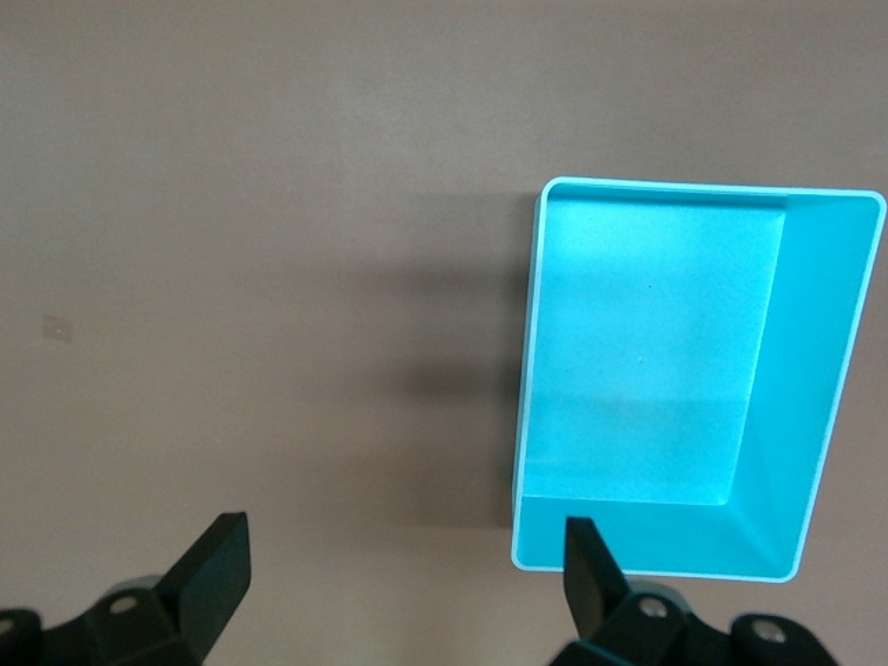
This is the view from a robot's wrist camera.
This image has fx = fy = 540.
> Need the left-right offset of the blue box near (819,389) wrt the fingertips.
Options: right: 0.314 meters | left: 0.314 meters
right: 0.314 meters
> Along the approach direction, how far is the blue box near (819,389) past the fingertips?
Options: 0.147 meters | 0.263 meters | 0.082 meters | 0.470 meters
0.263 meters
